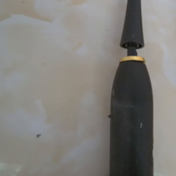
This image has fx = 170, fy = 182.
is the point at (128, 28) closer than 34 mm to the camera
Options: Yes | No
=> No
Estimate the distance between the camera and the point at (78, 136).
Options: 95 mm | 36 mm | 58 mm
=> 95 mm
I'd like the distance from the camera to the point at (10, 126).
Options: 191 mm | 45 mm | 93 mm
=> 93 mm
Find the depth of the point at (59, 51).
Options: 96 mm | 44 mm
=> 96 mm
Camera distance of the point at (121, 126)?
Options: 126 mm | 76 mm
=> 76 mm
